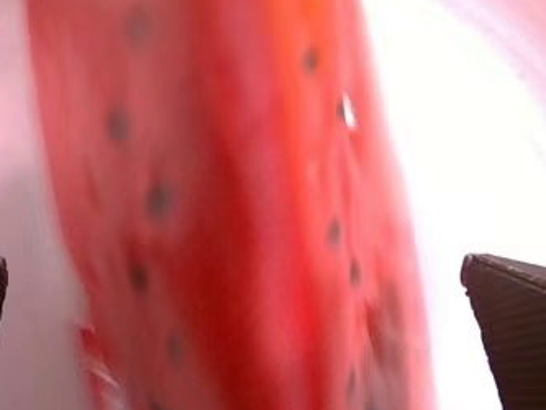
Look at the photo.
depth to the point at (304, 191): 7.1 centimetres
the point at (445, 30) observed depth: 18.3 centimetres
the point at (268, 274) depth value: 6.8 centimetres
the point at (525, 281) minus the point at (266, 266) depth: 2.4 centimetres
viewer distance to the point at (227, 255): 6.8 centimetres
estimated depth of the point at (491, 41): 18.2 centimetres
